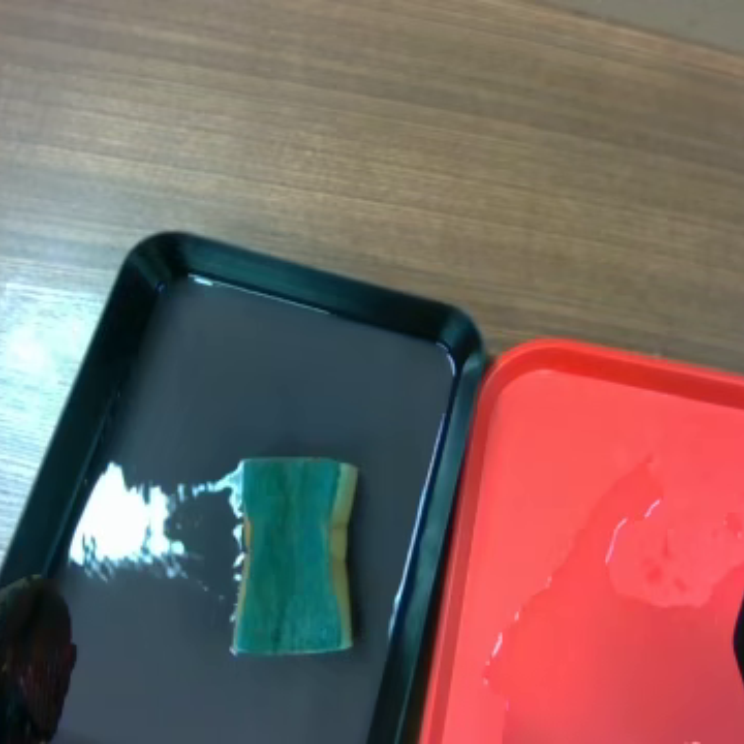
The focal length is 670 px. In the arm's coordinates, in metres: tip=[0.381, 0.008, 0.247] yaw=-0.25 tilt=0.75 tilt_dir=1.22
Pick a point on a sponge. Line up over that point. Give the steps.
Sponge: pixel (294, 610)
Spot straight below the gripper: (354, 583)
Gap right in the image ≈ -0.027 m
Gap up in the image ≈ -0.012 m
Image right, in the arm's axes = (cos(yaw), sin(yaw)) = (cos(-0.25), sin(-0.25)) = (0.969, -0.247)
Image up, in the arm's axes = (-sin(yaw), cos(yaw)) = (0.247, 0.969)
Move = gap right * image right + gap up * image up = -0.027 * (0.969, -0.247) + (-0.012) * (0.247, 0.969) = (-0.029, -0.005) m
New position = tip + move = (0.381, 0.008) + (-0.029, -0.005) = (0.352, 0.003) m
Length of the move = sqrt((-0.029)^2 + (-0.005)^2) = 0.029 m
Already lined up (within 0.02 m)? 0.029 >= 0.02, so no
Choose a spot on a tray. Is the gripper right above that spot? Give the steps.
Tray: pixel (263, 358)
Spot straight below the gripper: (354, 583)
Gap right in the image ≈ -0.053 m
Gap up in the image ≈ 0.118 m
Image right, in the arm's axes = (cos(yaw), sin(yaw)) = (cos(-0.25), sin(-0.25)) = (0.969, -0.247)
Image up, in the arm's axes = (-sin(yaw), cos(yaw)) = (0.247, 0.969)
Move = gap right * image right + gap up * image up = -0.053 * (0.969, -0.247) + 0.118 * (0.247, 0.969) = (-0.022, 0.127) m
New position = tip + move = (0.381, 0.008) + (-0.022, 0.127) = (0.359, 0.135) m
Length of the move = sqrt((-0.022)^2 + 0.127^2) = 0.129 m
Lined up (within 0.02 m)? 0.129 >= 0.02, so no
